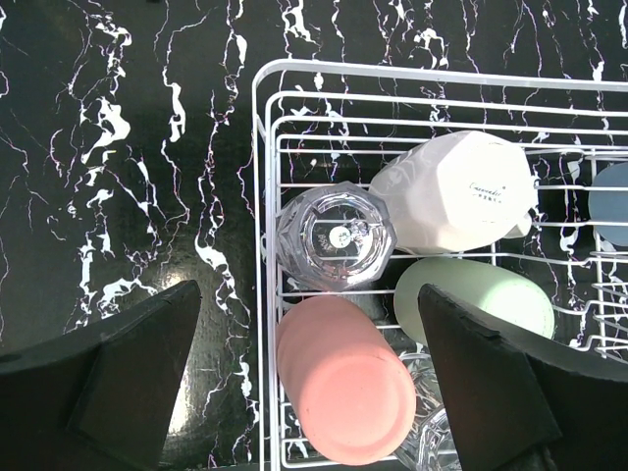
Operator: Suppose the fingertips of the gripper sit at the origin. Along the camera axes, x right, y down, z forward, where is the pale green tumbler, in cm?
Robot: (10.8, 1.1, 7.4)
Operator: How is the pink cup positioned relative to the gripper's fingertips? Answer with x, y, z in cm, where the camera axes are x right, y down, z forward.
Robot: (1.9, 5.4, 3.8)
